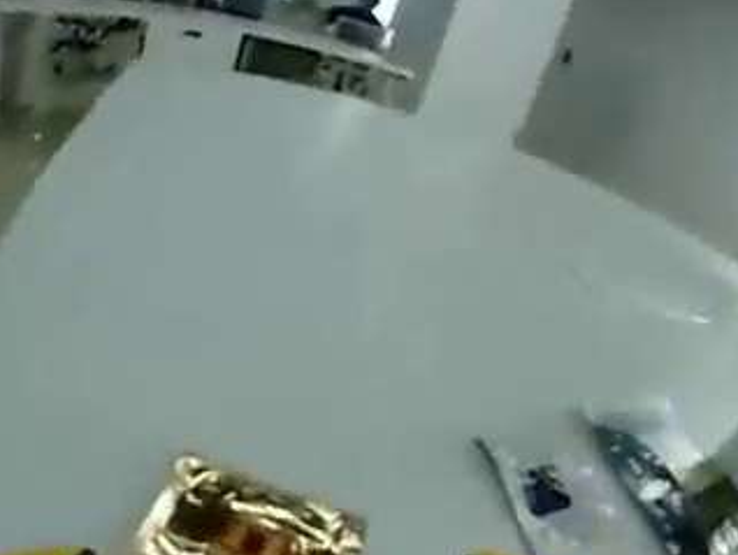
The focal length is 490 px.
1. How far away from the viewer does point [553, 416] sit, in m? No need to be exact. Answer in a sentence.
The z-distance from the camera to point [553, 416] is 0.24 metres.
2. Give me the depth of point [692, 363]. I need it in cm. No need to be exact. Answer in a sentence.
Point [692, 363] sits 46 centimetres from the camera.
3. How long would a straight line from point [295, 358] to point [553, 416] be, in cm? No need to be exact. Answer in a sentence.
Point [295, 358] and point [553, 416] are 14 centimetres apart.
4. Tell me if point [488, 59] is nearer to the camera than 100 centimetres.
No
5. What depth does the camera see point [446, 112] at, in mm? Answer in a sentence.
From the lens, point [446, 112] is about 2517 millimetres away.
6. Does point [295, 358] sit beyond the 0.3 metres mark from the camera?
No
